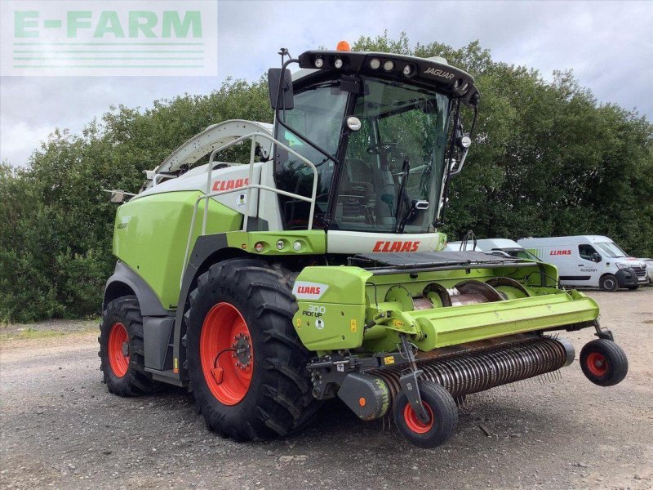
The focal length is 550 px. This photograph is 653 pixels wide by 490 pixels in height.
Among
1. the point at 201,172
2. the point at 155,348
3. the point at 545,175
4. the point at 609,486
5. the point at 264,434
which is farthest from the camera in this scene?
the point at 545,175

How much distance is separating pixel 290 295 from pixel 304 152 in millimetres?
1310

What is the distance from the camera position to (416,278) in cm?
425

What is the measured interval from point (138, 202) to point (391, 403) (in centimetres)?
415

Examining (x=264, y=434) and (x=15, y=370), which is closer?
(x=264, y=434)

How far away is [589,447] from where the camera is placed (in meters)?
3.99

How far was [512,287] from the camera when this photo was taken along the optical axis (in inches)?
193

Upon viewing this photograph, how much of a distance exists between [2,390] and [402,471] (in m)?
5.16

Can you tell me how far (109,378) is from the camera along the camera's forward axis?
6164 millimetres

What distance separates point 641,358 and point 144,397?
6.24 meters

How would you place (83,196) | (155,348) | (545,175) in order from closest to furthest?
(155,348)
(83,196)
(545,175)

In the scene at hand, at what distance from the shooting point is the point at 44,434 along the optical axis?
468 centimetres

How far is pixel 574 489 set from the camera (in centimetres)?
329

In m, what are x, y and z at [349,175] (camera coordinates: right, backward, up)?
(0.19, -4.42, 0.56)

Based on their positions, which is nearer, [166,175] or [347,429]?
[347,429]

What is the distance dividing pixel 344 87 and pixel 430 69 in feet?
2.47

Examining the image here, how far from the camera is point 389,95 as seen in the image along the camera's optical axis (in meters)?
4.50

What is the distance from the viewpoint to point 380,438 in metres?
4.17

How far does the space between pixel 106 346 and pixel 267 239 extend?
10.8ft

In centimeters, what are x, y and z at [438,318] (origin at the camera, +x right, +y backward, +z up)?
(71, -346, -46)

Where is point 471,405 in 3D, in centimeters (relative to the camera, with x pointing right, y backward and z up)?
(131, -499, -145)

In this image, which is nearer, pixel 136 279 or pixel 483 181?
pixel 136 279

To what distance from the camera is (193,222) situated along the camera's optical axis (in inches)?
202
